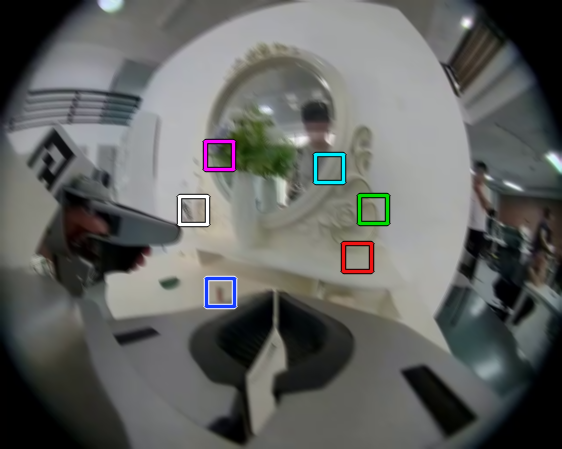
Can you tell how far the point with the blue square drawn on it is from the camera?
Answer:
30.4 cm
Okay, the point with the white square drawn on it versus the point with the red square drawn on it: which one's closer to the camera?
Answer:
the point with the red square drawn on it
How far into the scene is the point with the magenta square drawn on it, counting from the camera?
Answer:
30.8 cm
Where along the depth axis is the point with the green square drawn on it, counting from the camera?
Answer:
27.6 cm
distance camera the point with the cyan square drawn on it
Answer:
29.2 cm
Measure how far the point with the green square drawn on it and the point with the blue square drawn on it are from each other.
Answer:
43.1 cm
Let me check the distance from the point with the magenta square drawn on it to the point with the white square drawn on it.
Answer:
28.2 cm
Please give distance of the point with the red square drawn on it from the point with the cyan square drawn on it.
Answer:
22.9 cm
